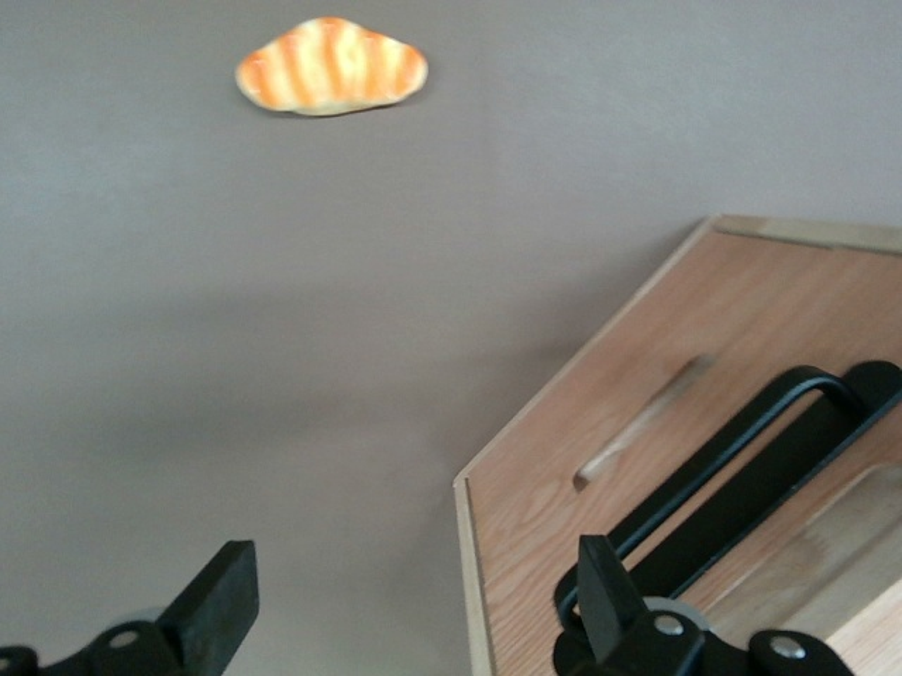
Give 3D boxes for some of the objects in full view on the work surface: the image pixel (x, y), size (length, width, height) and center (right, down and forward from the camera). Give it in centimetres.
- toy bread: [323, 65], [13.3, 6.1, 3.0], [-8.7, -19.8, 40.4] cm

